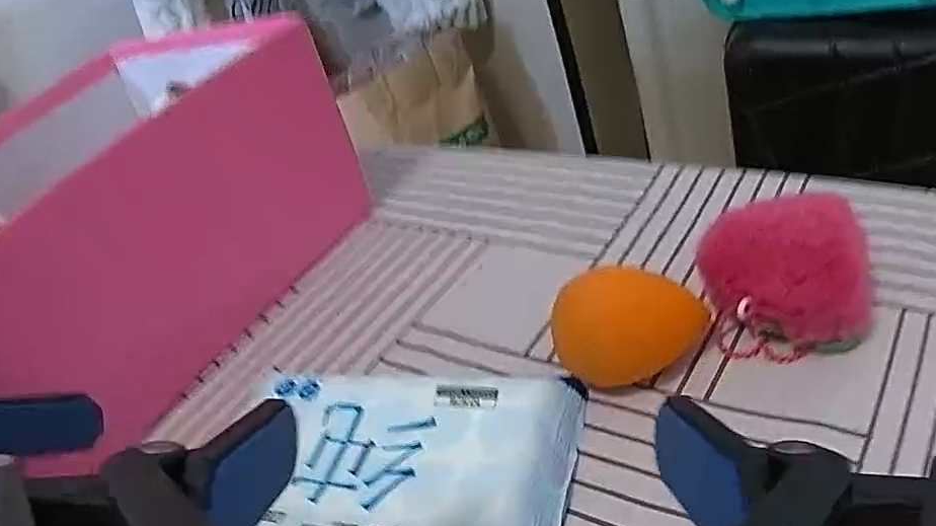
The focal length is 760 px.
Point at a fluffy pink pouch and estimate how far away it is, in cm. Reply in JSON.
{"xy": [787, 266], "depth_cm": 23.0}
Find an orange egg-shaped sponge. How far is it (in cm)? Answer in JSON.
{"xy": [625, 326], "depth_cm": 23.8}
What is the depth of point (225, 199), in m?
0.321
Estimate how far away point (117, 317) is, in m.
0.281
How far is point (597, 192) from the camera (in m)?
0.357
